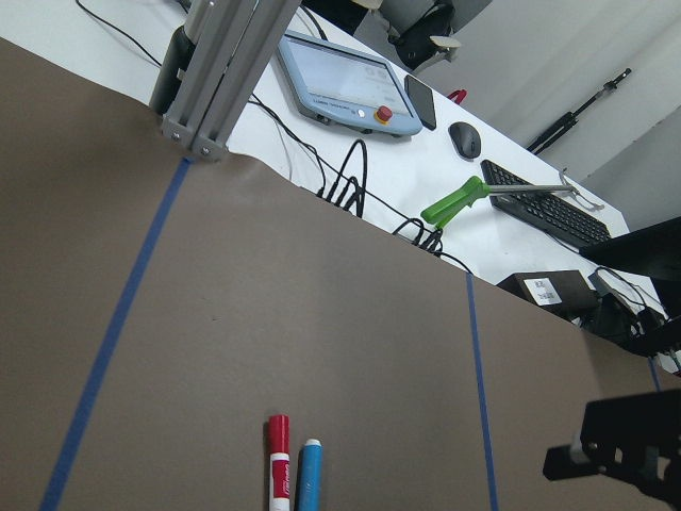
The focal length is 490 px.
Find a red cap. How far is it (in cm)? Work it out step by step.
Location: (278, 421)
Edge pixels: (278, 415), (278, 451)
Size in the image = 451 - 415 = 36 px
Physical size ≈ 2.8 cm
Depth = focal length · physical size / size in the image = 490 · 2.8 / 36 = 38.1 cm
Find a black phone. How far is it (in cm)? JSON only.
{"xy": [419, 93], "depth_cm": 116.3}
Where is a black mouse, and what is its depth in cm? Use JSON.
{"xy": [464, 135], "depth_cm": 114.4}
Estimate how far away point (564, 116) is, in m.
2.292
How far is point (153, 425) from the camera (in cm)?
36.7
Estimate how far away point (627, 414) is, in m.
0.285
